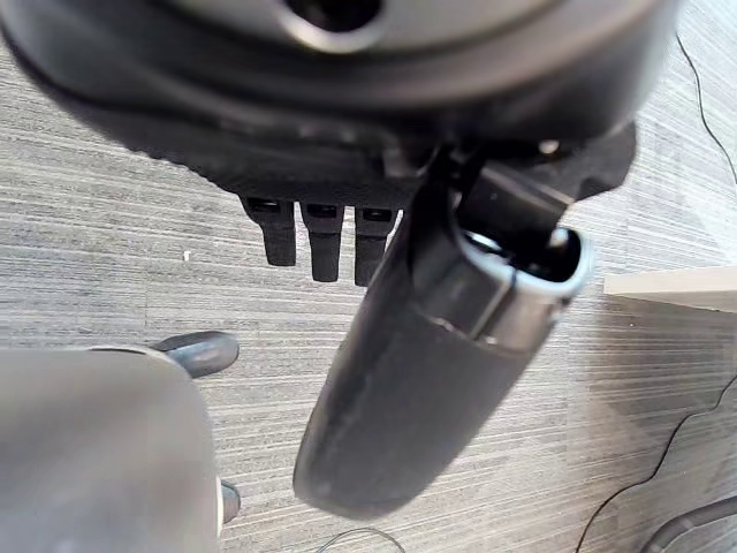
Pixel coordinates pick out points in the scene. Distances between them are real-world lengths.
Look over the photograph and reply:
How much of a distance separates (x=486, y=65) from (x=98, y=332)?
25.37 inches

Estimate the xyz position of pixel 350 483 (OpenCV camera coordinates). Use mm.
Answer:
(-8, 44, 82)

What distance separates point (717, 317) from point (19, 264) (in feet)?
5.967

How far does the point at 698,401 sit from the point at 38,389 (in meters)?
1.559

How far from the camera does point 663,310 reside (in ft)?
3.556

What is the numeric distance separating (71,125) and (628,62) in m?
0.708

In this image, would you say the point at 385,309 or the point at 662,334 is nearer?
the point at 385,309

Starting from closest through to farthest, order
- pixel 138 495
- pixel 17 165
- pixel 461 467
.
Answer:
pixel 138 495 → pixel 17 165 → pixel 461 467

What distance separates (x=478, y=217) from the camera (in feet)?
0.188

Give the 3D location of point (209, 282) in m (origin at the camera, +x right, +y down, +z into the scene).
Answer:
(-0.286, -0.013, 0.574)

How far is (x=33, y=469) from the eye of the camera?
5.82 inches

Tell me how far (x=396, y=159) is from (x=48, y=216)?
0.656 m

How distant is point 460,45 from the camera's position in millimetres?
39

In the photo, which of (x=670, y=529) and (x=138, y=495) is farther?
(x=670, y=529)

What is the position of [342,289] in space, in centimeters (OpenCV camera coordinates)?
(-7.9, -0.2, 66.5)

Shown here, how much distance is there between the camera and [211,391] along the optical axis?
1.865 ft

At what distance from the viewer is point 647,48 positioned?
0.041 meters

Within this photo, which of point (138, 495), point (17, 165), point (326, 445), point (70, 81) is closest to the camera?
point (70, 81)

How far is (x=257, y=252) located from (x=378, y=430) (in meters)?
0.585

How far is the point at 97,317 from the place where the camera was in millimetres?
514

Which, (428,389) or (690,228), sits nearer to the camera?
(428,389)

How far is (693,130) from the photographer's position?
4.031 ft

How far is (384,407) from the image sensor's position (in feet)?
0.224
